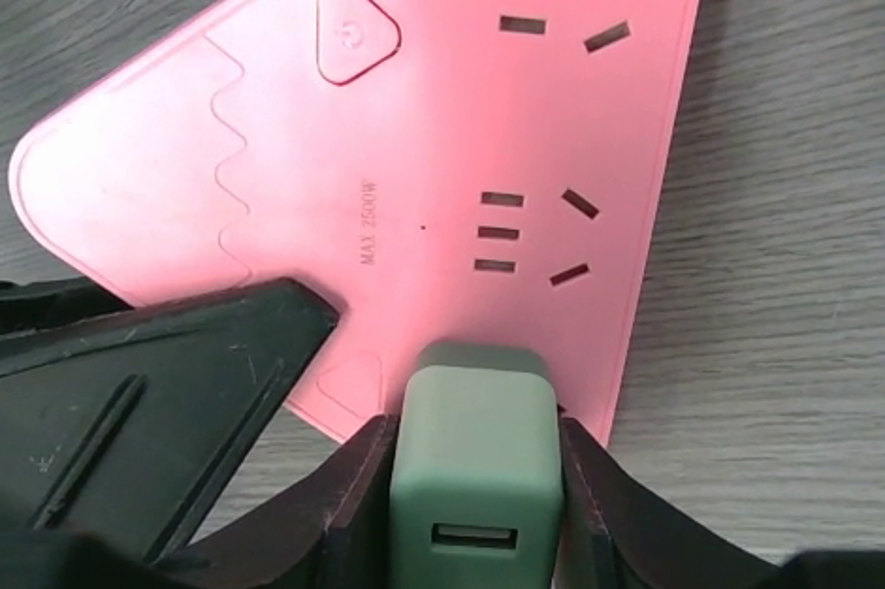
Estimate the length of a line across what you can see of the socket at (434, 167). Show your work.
Physical size ≈ 11.2 cm
Opposite edges: (12, 164), (663, 169)
Apparent size = √((663 − 12)² + (169 − 164)²) = 651 px
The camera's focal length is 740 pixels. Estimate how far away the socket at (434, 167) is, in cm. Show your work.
Depth = focal length × physical size / apparent size = 740 × 11.2 / 651 = 12.7 cm
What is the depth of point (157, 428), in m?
0.136
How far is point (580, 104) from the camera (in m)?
0.124
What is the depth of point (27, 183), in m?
0.126
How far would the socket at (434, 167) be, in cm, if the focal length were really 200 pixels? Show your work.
Depth = focal length × physical size / apparent size = 200 × 11.2 / 651 = 3.4 cm
